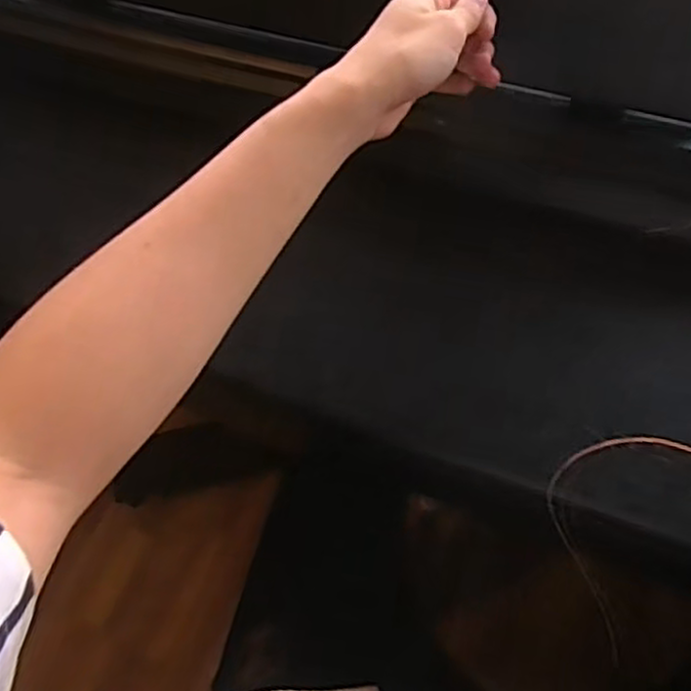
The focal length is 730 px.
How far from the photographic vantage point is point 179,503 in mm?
1291

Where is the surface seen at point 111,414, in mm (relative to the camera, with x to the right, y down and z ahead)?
(-102, 28, 346)

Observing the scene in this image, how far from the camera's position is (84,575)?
48.09 inches

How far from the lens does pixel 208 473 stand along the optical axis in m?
1.312

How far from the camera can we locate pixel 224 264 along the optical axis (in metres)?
0.372

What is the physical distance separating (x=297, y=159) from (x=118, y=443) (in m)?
0.163

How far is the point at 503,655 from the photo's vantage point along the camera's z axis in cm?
99.3

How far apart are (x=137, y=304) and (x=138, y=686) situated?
1.014 m

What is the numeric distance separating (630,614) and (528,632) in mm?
450

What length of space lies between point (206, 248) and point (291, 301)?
0.570ft

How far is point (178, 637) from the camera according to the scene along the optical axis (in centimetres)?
122.7

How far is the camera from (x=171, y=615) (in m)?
1.239

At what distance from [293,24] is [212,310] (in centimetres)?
59.8

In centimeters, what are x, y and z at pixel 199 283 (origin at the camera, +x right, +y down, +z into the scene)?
(-6.9, -3.2, 36.3)

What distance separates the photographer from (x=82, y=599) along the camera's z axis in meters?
1.214

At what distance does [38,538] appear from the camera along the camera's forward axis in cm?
33.4

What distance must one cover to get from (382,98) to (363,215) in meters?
0.146
